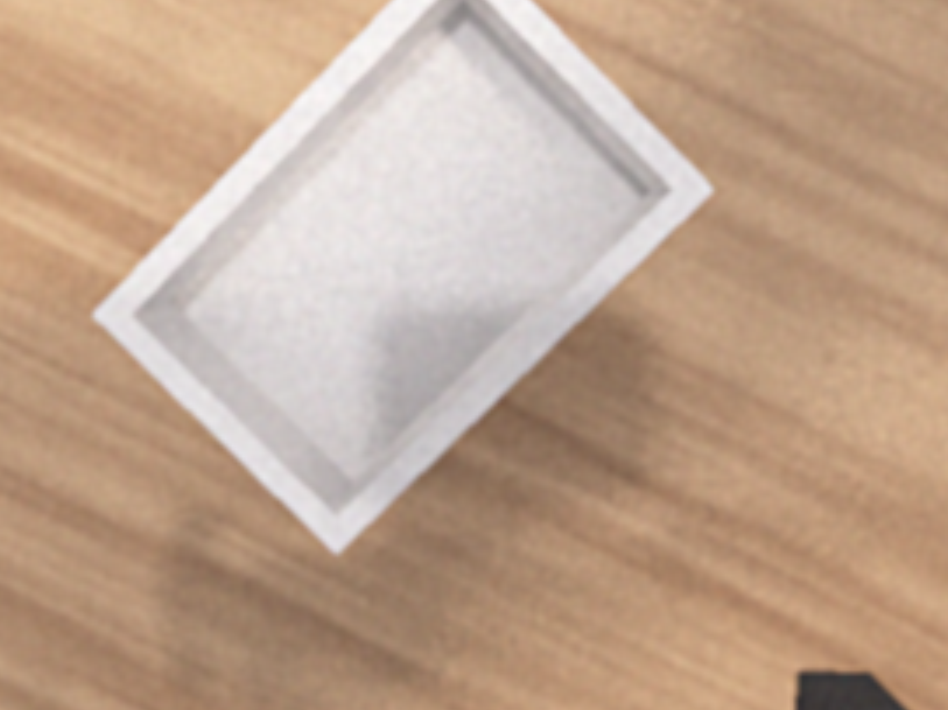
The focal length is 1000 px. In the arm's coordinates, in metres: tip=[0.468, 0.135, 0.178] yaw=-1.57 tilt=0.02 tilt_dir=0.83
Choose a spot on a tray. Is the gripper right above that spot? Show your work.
Tray: pixel (404, 246)
Going straight down, the gripper lands at: (411, 466)
Offset right in the picture ≈ -0.004 m
Offset up in the picture ≈ 0.037 m
Picture right, in the arm's axes = (cos(yaw), sin(yaw)) = (cos(-1.57), sin(-1.57)) = (0.001, -1.000)
Picture up, in the arm's axes = (-sin(yaw), cos(yaw)) = (1.000, 0.001)
Move = offset right * picture right + offset up * picture up = -0.004 * (0.001, -1.000) + 0.037 * (1.000, 0.001) = (0.037, 0.004) m
Target = tip + move = (0.468, 0.135) + (0.037, 0.004) = (0.505, 0.139) m
Length of the move = sqrt(0.037^2 + 0.004^2) = 0.037 m
Lined up (within 0.02 m)? 0.037 >= 0.02, so no
